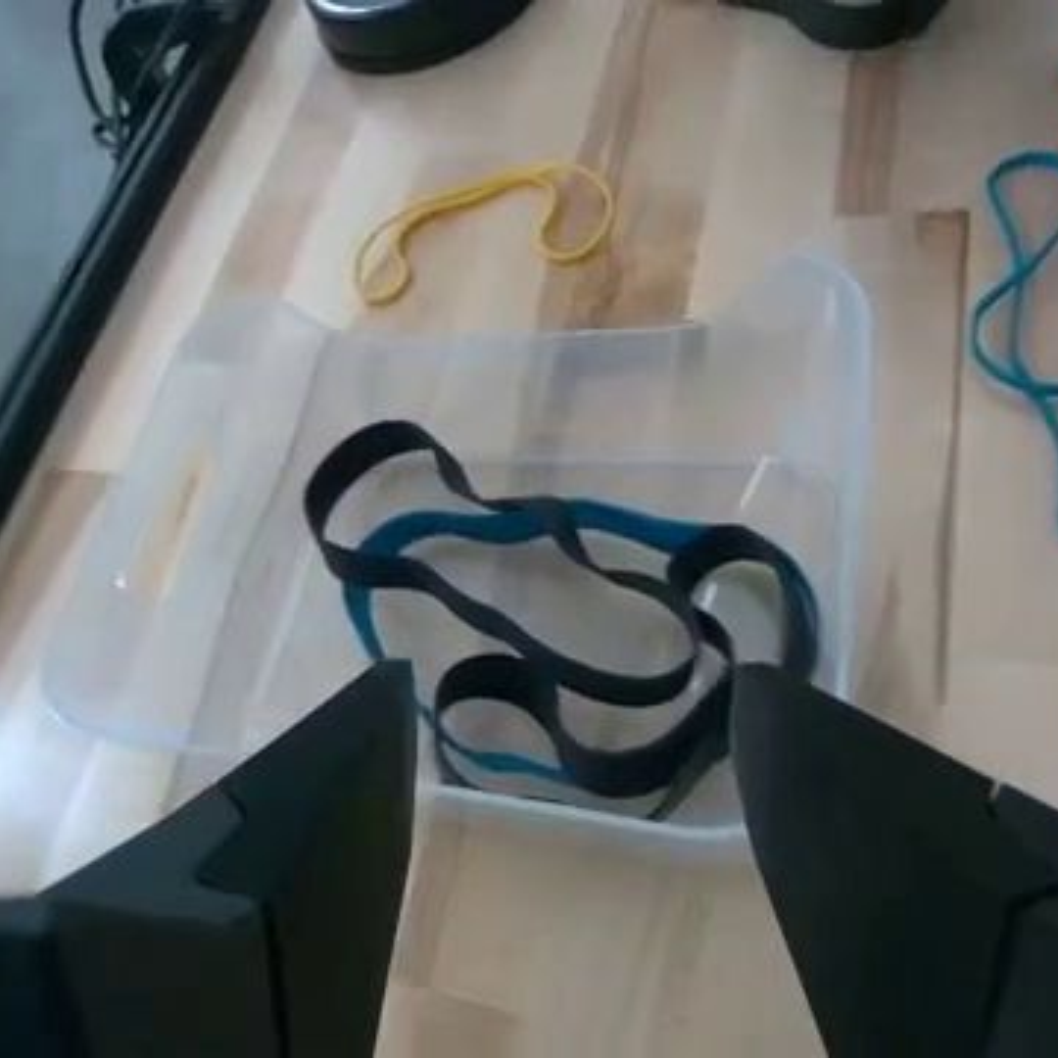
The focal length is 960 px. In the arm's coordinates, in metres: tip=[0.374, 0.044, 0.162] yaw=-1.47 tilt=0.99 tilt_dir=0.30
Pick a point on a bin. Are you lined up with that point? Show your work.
Bin: pixel (833, 321)
Where the gripper would land if it went straight down: (726, 962)
Error right in the picture ~ 0.063 m
Error up in the picture ~ 0.186 m
Picture right, in the arm's axes = (cos(yaw), sin(yaw)) = (cos(-1.47), sin(-1.47)) = (0.101, -0.995)
Picture up, in the arm's axes = (-sin(yaw), cos(yaw)) = (0.995, 0.101)
Move = error right * picture right + error up * picture up = 0.063 * (0.101, -0.995) + 0.186 * (0.995, 0.101) = (0.191, -0.044) m
New position = tip + move = (0.374, 0.044) + (0.191, -0.044) = (0.565, 0.000) m
Length of the move = sqrt(0.191**2 + (-0.044)**2) = 0.196 m
Lined up (within 0.02 m)? 0.196 >= 0.02, so no
